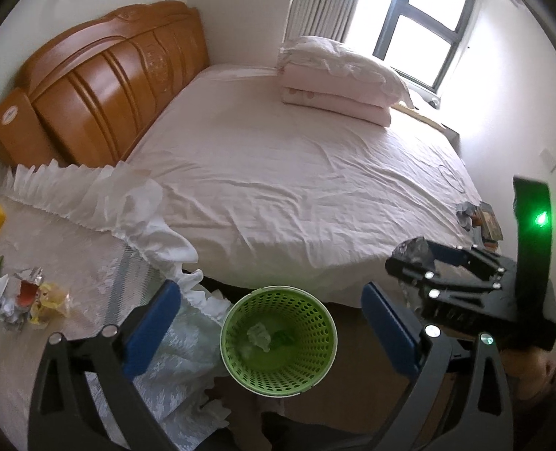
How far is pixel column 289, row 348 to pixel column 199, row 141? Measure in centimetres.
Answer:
81.3 centimetres
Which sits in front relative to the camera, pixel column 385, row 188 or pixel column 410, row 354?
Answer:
Pixel column 410, row 354
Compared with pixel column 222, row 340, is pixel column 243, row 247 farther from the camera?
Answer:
Yes
